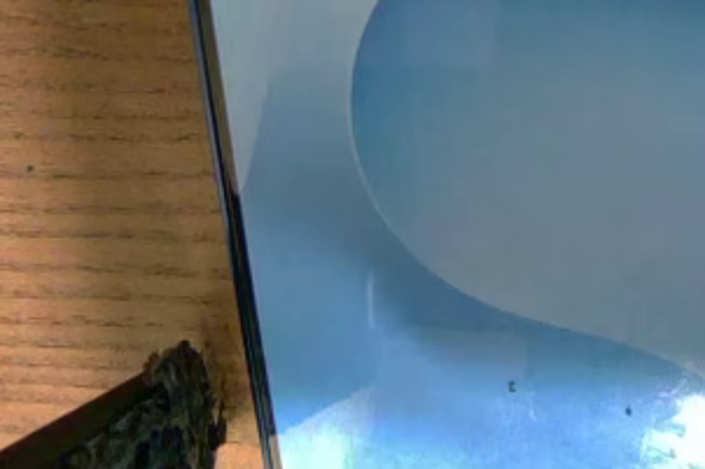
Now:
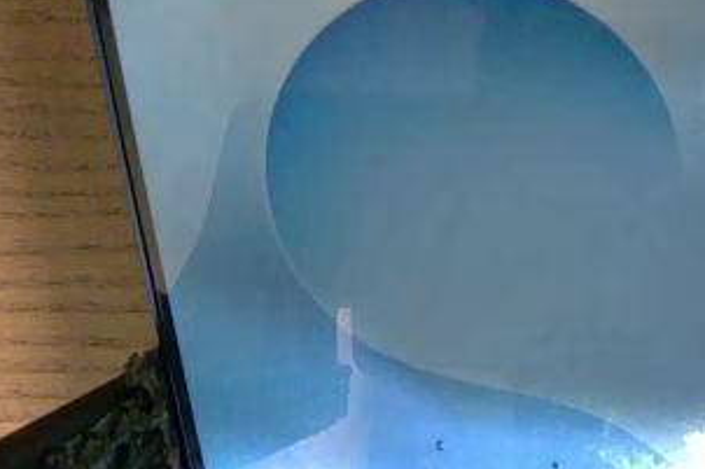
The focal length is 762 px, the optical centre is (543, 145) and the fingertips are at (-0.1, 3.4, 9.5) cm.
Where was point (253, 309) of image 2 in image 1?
[330, 237]
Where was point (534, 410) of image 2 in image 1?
[612, 354]
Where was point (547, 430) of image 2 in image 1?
[623, 375]
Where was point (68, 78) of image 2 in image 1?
out of view
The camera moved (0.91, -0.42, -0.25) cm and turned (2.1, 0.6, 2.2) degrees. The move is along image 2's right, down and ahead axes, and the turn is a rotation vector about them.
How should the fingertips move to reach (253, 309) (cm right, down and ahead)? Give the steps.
In image 1: (330, 237)
Lens distortion: small
With the camera's turn undone = (330, 237) rotated by (-2.1, -0.6, -2.2) degrees = (324, 274)
Parallax in x = 324 - 253 = 71 px
Pixels from centre = 324 - 543 = -219 px
Depth = (focal length * move right - pixels from centre * move ahead) / parallax = (762 * 0.91 - (-219) * (-0.25)) / 71 = (693.42 - 54.75) / 71 = 638.67 / 71 = 9.0 cm
Right of the camera = (x - centre x) * depth / focal length = (253 - 543) * 9.0 / 762 = -3.4 cm
Down from the camera = (y - centre y) * depth / focal length = (309 - 145) * 9.0 / 762 = 1.9 cm
Offset = (right, down, depth) - fingertips = (-3.4, 1.9, 9.0) - (-0.1, 3.4, 9.5) = (-3.3, -1.5, -0.5) cm
Is that point where the fingertips would close? maybe
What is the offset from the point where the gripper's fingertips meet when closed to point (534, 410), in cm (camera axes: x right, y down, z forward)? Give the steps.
In image 1: (612, 354)
Lens distortion: small
With the camera's turn undone = (612, 354) rotated by (-2.1, -0.6, -2.2) degrees = (613, 381)
Parallax in x = 613 - 534 = 79 px
Pixels from centre = 613 - 543 = 70 px
Depth = (focal length * move right - pixels from centre * move ahead) / parallax = (762 * 0.91 - 70 * (-0.25)) / 79 = (693.42 - (-17.5)) / 79 = 710.92 / 79 = 9.0 cm
Right of the camera = (x - centre x) * depth / focal length = (534 - 543) * 9.0 / 762 = -0.1 cm
Down from the camera = (y - centre y) * depth / focal length = (410 - 145) * 9.0 / 762 = 3.1 cm
Offset = (right, down, depth) - fingertips = (-0.1, 3.1, 9.0) - (-0.1, 3.4, 9.5) = (0.0, -0.3, -0.5) cm
Is that point where the fingertips would close? yes
